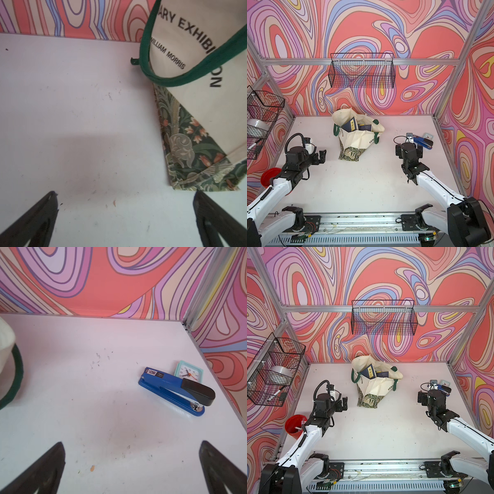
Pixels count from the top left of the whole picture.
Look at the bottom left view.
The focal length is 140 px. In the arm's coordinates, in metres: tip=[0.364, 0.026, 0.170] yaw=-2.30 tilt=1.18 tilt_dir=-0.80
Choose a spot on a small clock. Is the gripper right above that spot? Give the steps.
Small clock: pixel (190, 372)
Going straight down, the gripper lands at: (116, 476)
Offset right in the image: about 0.163 m
Offset up in the image: about 0.200 m
Image right, in the arm's axes = (cos(yaw), sin(yaw)) = (cos(-2.30), sin(-2.30)) = (-0.666, -0.746)
Image up, in the arm's axes = (-sin(yaw), cos(yaw)) = (0.746, -0.666)
Move = offset right * image right + offset up * image up = 0.163 * (-0.666, -0.746) + 0.200 * (0.746, -0.666) = (0.041, -0.255) m
Goal = tip + move = (0.364, 0.026) + (0.041, -0.255) = (0.405, -0.229) m
Distance to move = sqrt(0.041^2 + (-0.255)^2) = 0.258 m
Lined up (within 0.02 m)? 0.258 >= 0.02, so no
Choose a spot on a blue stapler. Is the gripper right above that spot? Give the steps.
Blue stapler: pixel (173, 388)
Going straight down, the gripper lands at: (116, 476)
Offset right in the image: about 0.100 m
Offset up in the image: about 0.136 m
Image right, in the arm's axes = (cos(yaw), sin(yaw)) = (cos(-2.30), sin(-2.30)) = (-0.666, -0.746)
Image up, in the arm's axes = (-sin(yaw), cos(yaw)) = (0.746, -0.666)
Move = offset right * image right + offset up * image up = 0.100 * (-0.666, -0.746) + 0.136 * (0.746, -0.666) = (0.035, -0.165) m
Goal = tip + move = (0.364, 0.026) + (0.035, -0.165) = (0.399, -0.139) m
Distance to move = sqrt(0.035^2 + (-0.165)^2) = 0.169 m
Lined up (within 0.02 m)? 0.169 >= 0.02, so no
